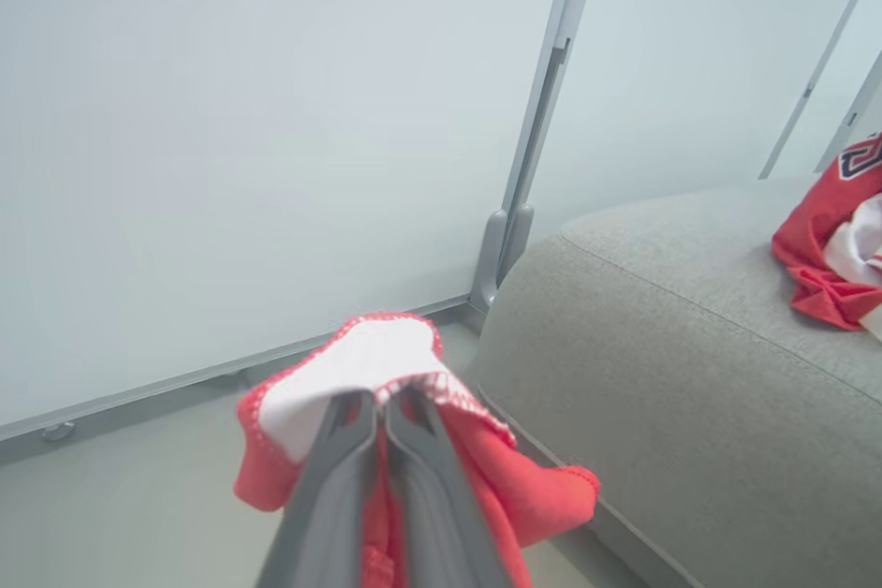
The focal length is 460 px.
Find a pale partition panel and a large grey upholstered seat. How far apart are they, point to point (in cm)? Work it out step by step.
Pale partition panel: pixel (162, 181), depth ≈ 47.1 cm
Large grey upholstered seat: pixel (677, 426), depth ≈ 38.2 cm
Gap in the image plane ≈ 53.5 cm
Depth gap = 47.1 - 38.2 = 8.9 cm
Distance = √(gap in the image plane² + depth gap²) = √(53.5² + 8.9²) = 54.2 cm
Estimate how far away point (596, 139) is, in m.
0.848
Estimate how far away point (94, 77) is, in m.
0.391
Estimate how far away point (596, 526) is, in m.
0.492
